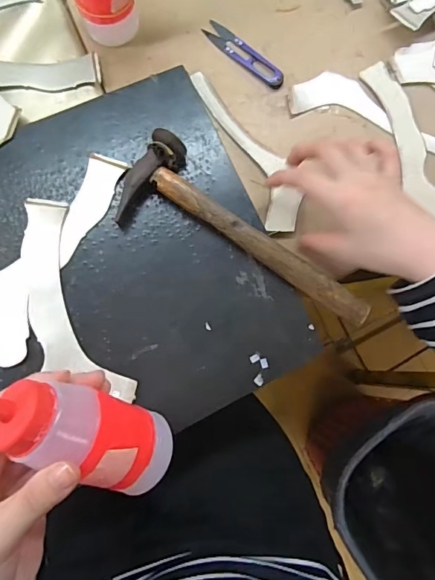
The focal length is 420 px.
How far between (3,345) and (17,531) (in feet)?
0.545

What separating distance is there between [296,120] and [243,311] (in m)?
0.203

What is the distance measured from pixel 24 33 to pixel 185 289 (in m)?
0.299

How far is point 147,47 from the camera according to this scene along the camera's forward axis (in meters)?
0.413

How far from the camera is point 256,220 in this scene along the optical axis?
0.383 metres

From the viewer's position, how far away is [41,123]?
0.383 meters

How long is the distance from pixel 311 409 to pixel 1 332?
2.769 ft

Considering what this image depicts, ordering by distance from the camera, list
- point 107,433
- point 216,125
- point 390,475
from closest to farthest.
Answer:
point 107,433
point 216,125
point 390,475

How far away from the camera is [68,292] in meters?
0.369

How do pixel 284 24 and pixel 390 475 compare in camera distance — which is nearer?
pixel 284 24

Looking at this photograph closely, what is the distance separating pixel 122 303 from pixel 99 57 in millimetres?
249

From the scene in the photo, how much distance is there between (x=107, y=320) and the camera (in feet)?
1.213

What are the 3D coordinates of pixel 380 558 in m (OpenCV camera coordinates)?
(0.312, 0.507, 0.859)

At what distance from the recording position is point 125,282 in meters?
0.373

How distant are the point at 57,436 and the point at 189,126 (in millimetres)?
279

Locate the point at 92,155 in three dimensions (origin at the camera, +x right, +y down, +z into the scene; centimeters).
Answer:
(-11.2, -12.1, 37.3)

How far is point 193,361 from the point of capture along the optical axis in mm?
371

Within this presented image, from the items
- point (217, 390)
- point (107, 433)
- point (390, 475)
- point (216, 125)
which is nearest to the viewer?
point (107, 433)

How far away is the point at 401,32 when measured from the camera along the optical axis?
16.79 inches

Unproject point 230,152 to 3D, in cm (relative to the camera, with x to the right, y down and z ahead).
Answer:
(1.3, -13.7, 40.8)

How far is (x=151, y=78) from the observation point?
1.264ft

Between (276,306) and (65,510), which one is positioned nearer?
(276,306)

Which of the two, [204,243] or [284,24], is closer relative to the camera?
[204,243]
